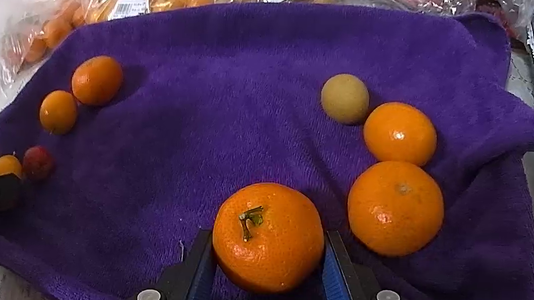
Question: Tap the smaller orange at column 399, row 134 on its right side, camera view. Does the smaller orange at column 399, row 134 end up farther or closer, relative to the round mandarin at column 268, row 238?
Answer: Closer.

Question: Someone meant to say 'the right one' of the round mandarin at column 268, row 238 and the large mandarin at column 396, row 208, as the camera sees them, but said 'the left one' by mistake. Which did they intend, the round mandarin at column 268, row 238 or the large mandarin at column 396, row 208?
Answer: The large mandarin.

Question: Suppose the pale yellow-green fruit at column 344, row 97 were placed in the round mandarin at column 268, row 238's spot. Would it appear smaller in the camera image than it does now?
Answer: No.

